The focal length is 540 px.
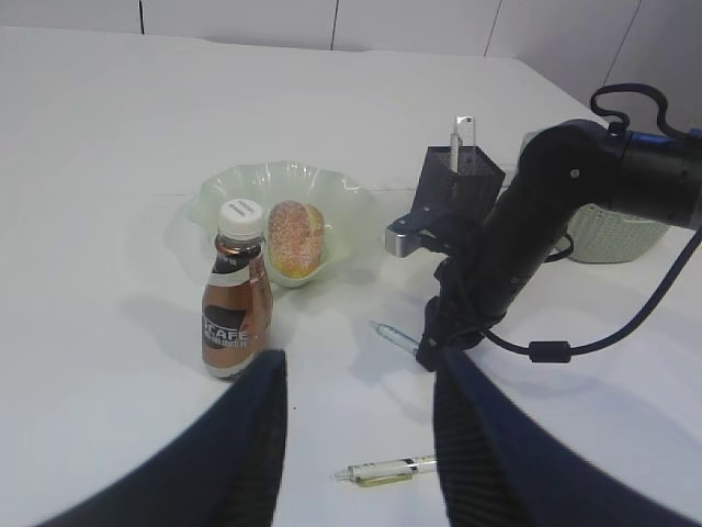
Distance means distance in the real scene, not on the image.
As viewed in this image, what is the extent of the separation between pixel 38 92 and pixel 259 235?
25.96 inches

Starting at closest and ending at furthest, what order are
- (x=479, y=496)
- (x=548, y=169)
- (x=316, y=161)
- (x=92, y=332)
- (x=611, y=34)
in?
(x=479, y=496)
(x=548, y=169)
(x=92, y=332)
(x=316, y=161)
(x=611, y=34)

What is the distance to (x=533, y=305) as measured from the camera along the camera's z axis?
0.62m

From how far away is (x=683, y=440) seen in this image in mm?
495

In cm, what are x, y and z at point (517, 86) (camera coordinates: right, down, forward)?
(37.4, -36.2, 123.0)

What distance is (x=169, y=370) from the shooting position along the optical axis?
0.47 metres

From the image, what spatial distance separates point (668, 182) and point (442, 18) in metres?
1.04

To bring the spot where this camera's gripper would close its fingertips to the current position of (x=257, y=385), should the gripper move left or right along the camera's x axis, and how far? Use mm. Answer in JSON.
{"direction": "left", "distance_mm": 20}

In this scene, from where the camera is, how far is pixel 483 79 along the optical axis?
123.5 cm

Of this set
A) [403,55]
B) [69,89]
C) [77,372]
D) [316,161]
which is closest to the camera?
[77,372]

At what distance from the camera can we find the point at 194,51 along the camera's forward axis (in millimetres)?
1094

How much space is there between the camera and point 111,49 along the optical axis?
3.390ft

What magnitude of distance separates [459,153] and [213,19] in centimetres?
72.9

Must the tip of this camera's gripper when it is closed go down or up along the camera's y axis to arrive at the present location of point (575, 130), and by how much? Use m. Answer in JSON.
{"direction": "up", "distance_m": 0.113}

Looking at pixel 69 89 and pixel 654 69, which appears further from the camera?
pixel 654 69

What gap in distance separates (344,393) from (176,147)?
18.76 inches

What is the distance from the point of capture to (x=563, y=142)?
0.38 meters

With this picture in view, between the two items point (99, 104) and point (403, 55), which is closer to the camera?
point (99, 104)

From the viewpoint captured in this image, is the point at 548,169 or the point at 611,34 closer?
the point at 548,169

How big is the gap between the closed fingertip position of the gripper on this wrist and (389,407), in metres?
0.37

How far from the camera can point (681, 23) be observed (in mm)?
1479

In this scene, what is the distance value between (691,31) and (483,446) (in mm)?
1804

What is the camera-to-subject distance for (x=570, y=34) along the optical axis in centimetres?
140.5

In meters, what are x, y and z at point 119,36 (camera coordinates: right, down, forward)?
(-0.467, -0.418, 1.090)

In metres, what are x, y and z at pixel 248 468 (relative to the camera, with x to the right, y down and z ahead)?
(-0.016, 0.034, 0.084)

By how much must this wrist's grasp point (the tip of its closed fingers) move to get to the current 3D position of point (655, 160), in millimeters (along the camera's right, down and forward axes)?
(200, -88, 243)

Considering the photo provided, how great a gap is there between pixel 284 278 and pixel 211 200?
0.14 m
